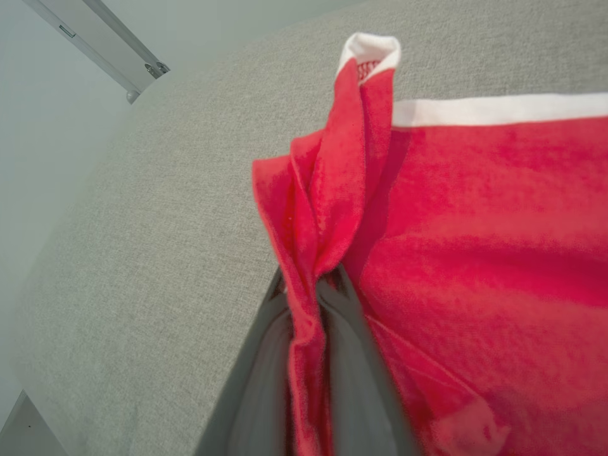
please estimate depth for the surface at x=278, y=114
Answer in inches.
roughly 10.3 inches
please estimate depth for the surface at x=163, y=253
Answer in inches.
roughly 9.8 inches
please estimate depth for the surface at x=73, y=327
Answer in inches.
roughly 10.8 inches
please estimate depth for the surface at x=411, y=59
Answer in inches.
roughly 8.5 inches
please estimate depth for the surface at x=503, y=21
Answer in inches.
roughly 7.6 inches
